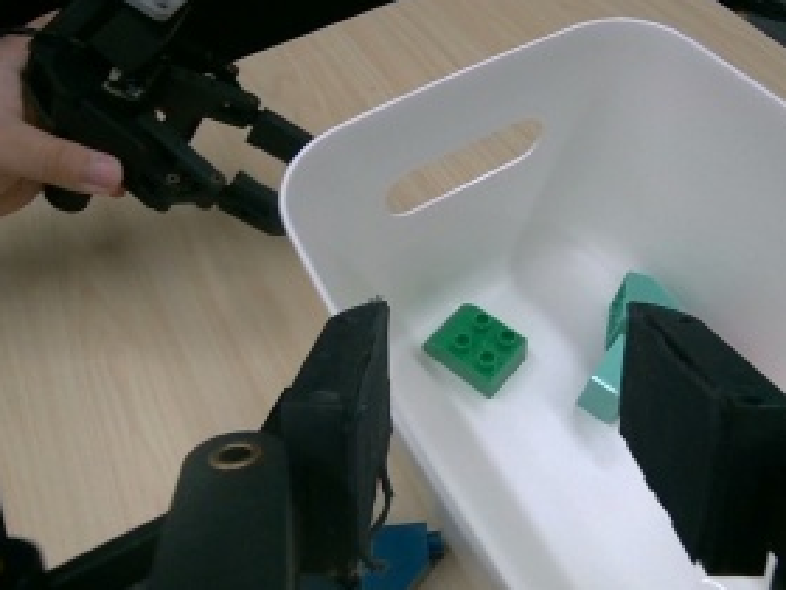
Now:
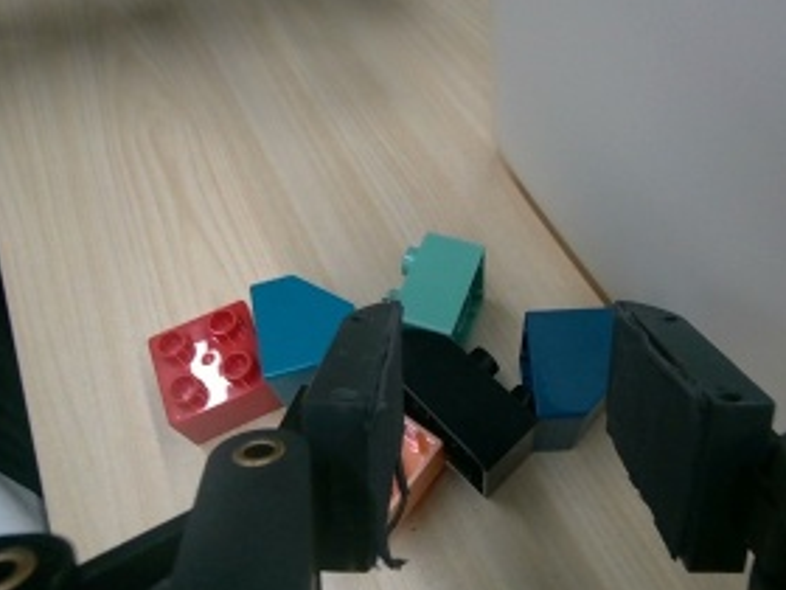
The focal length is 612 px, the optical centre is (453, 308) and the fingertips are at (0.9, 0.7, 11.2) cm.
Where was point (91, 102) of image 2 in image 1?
[60, 330]
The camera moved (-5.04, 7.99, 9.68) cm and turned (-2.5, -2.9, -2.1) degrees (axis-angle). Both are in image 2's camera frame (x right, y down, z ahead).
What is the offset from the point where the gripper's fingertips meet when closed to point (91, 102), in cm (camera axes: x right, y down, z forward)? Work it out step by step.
Match in image 1: (60, 330)
Lens distortion: small
Without the rotation = (60, 330) rotated by (2.5, 2.9, 2.1) degrees = (102, 290)
Disparity in y = 290 − 102 = 188 px
Pixels from centre = 290 − 308 = -18 px
Depth = (focal length × move down − pixels from centre × move ahead) ÷ disparity = (612 × 7.99 − (-18) × 9.68) ÷ 188 = (4889.88 − (-174.24)) ÷ 188 = 5064.12 ÷ 188 = 26.9 cm
Right of the camera ≈ -16.1 cm
Down from the camera ≈ -9.1 cm
From the fingertips = (right, down, depth) − fingertips = (-16.1, -9.1, 26.9) − (0.9, 0.7, 11.2) = (-17.0, -9.8, 15.7) cm
Between the fingers? no
